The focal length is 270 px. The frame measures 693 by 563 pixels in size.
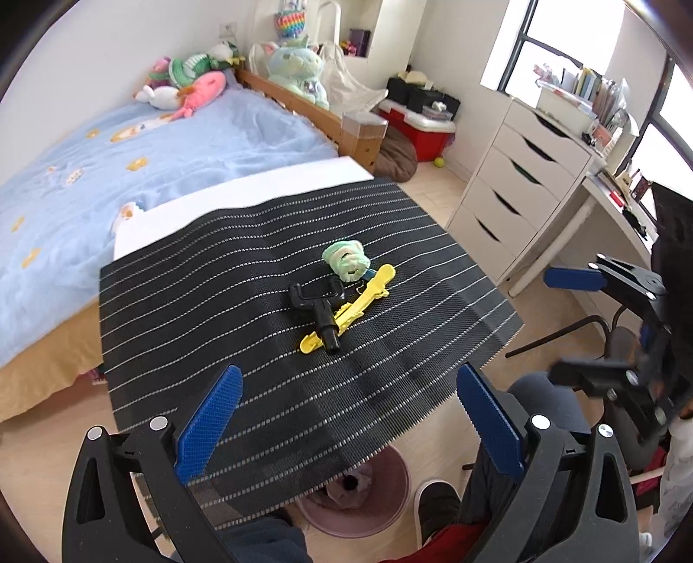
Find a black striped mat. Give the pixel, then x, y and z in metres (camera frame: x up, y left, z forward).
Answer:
(217, 303), at (-0.010, 0.120, 0.221)

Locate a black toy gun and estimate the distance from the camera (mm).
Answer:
[318, 308], 217 mm

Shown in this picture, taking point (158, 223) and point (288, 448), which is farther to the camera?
point (158, 223)

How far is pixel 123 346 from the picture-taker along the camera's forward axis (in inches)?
7.13

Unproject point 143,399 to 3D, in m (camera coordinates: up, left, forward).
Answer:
(-0.090, 0.174, 0.162)

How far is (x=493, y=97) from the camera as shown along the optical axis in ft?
3.44

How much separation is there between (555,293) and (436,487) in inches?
45.17

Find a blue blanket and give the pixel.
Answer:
(130, 165)

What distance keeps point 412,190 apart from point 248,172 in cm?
106.1

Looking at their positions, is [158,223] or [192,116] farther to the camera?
[192,116]

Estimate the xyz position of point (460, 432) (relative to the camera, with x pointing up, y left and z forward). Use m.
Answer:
(-0.408, -0.323, 0.657)

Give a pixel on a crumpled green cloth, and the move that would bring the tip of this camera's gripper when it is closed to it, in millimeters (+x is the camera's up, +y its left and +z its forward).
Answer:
(347, 260), offset (65, 2, 112)

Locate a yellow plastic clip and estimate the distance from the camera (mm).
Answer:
(360, 303), 234 mm

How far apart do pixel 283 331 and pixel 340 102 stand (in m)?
1.30

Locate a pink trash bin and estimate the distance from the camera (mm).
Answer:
[377,498], 450 mm

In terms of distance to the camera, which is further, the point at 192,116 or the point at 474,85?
the point at 474,85

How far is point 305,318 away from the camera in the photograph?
0.23 m

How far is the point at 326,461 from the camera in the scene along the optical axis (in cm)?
16.5

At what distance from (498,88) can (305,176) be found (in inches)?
64.68

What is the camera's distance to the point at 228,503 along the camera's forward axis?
133 millimetres

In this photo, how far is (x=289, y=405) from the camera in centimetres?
18.4

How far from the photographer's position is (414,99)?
3.965 ft

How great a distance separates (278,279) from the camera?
0.824 ft
